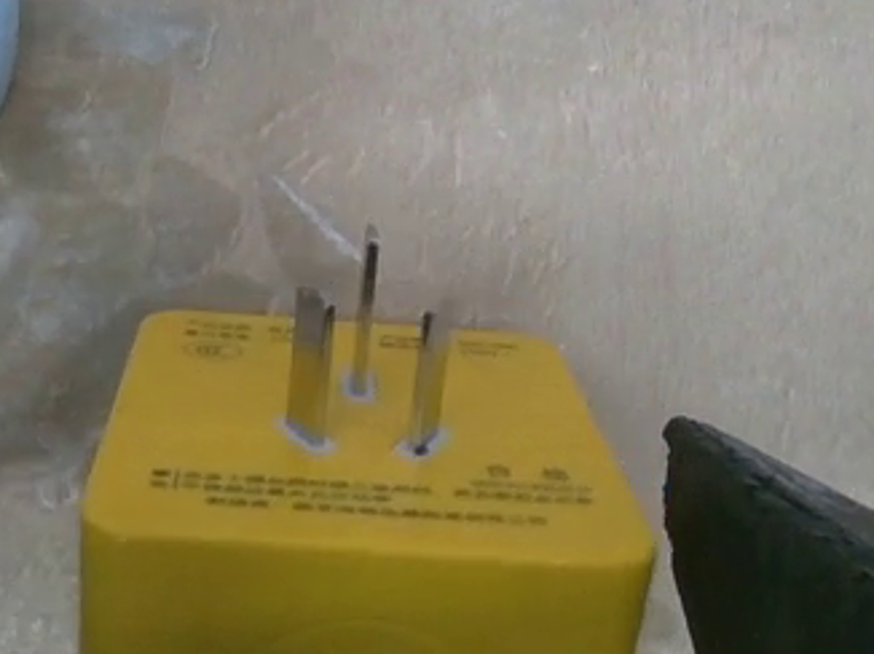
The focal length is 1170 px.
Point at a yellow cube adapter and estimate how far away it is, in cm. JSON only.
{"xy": [368, 550], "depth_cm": 11.7}
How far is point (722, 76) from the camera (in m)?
0.180
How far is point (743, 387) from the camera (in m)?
0.186
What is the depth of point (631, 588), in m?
0.119
